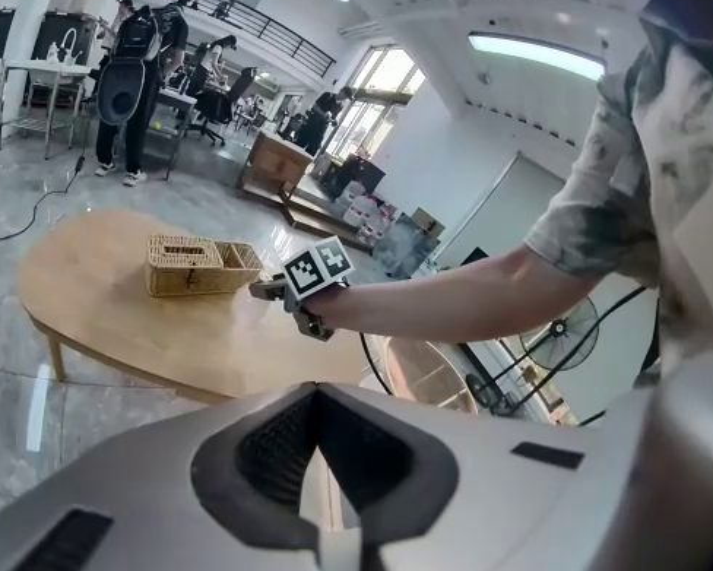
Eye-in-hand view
Operator: Let me know the depth of the table @ (126, 319). Report lengths in inches. Return JSON.
Robot: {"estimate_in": 12.4}
Operator: How far from the camera would you say point (430, 129) is in inches? Return JSON.
Robot: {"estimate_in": 138.4}
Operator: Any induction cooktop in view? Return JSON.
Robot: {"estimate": false}
Operator: Give an estimate of the distance between point (133, 164) and point (234, 330). Report lengths in inches. Return JSON.
Robot: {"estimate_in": 75.1}
Operator: which is nearer, the basket or point (420, 355)
Return JSON.
Robot: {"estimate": "basket"}
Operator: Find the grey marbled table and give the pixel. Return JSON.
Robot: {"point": null}
